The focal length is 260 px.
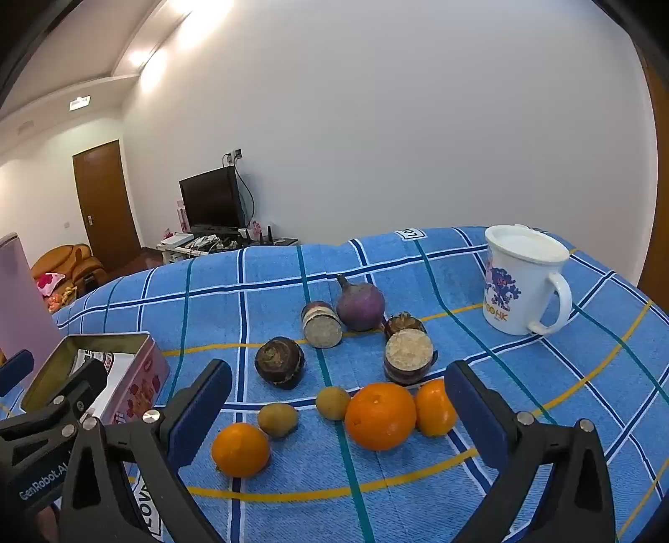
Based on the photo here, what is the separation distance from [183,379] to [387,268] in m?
0.264

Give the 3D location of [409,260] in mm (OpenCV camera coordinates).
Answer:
(90, -34, 312)

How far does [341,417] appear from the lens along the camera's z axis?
172 millimetres

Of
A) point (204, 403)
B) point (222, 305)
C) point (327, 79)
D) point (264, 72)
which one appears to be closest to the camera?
point (204, 403)

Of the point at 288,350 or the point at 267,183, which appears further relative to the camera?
the point at 267,183

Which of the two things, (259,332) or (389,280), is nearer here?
(259,332)

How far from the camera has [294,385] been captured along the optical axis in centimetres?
21.0

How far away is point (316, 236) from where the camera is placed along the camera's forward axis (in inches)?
60.53

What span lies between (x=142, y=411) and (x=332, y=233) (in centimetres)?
138.3

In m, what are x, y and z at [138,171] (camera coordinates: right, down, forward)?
(-2.812, -1.642, 2.517)

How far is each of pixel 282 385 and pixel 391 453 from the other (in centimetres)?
11.1

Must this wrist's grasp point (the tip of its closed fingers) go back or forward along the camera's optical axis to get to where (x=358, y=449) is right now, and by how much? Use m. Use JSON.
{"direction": "forward", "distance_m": 0.023}

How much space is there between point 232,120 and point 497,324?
193.4cm

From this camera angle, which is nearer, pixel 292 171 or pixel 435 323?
pixel 435 323

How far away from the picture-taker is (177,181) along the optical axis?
6.786ft

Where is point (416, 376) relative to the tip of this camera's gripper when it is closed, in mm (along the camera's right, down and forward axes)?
(59, 32, 53)

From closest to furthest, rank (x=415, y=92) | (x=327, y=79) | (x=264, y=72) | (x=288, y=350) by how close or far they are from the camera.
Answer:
(x=288, y=350)
(x=415, y=92)
(x=327, y=79)
(x=264, y=72)

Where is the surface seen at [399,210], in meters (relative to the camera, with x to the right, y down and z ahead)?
(0.308, -0.386, 1.212)

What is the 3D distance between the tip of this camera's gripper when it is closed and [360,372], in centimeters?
9.7

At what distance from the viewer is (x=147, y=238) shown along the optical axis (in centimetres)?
312.9

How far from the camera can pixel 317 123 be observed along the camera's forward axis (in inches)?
46.52

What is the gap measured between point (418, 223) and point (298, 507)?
4.083 feet

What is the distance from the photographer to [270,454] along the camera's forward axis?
0.493 feet

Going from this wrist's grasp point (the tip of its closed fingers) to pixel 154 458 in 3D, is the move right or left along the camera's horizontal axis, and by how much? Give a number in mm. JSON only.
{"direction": "left", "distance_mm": 49}

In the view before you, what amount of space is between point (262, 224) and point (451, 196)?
124.7 centimetres

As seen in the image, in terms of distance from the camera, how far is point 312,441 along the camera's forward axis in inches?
6.34

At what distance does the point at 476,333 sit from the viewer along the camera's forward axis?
0.790 feet
